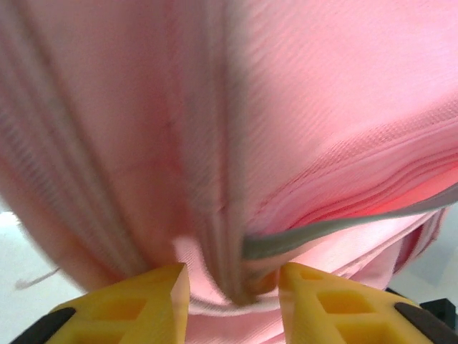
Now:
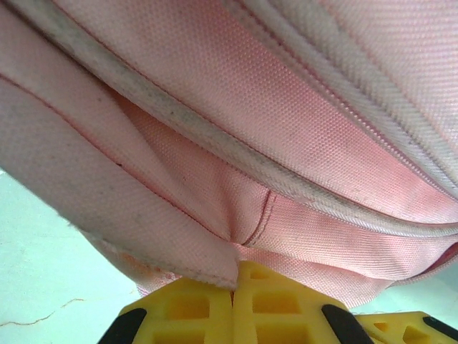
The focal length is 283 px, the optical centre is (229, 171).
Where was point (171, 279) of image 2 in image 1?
moved
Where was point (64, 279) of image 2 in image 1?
out of view
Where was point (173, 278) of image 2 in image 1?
moved
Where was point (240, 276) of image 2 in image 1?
on the gripper
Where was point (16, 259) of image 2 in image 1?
out of view
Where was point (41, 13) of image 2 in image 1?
out of view
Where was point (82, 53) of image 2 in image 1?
out of view
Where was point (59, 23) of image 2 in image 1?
out of view
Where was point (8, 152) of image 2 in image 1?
out of view
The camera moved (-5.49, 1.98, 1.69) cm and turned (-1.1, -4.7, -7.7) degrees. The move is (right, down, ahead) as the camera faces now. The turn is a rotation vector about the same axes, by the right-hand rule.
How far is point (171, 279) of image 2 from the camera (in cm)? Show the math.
Same point in image 1: it moved, so can't triangulate
Depth by eye: about 8.5 cm
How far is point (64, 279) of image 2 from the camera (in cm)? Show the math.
Same point in image 1: out of view, so can't triangulate
Depth by eye: about 13.8 cm
